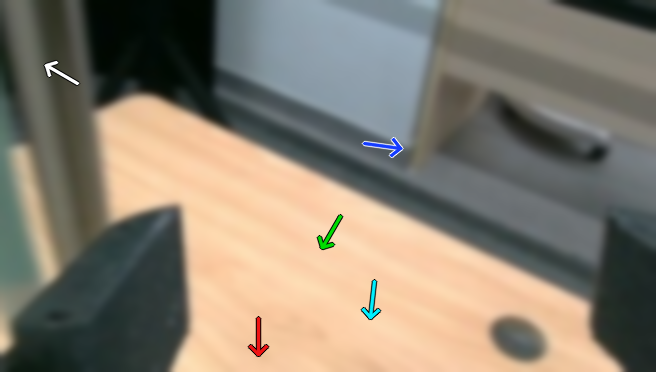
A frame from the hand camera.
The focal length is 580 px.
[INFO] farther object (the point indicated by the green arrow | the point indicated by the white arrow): point indicated by the green arrow
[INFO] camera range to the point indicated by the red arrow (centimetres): 45.6
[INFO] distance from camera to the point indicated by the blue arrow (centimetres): 170.9
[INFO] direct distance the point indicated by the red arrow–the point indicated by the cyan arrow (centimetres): 10.3
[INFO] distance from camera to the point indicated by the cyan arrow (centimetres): 49.8
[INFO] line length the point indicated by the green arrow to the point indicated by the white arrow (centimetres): 43.6
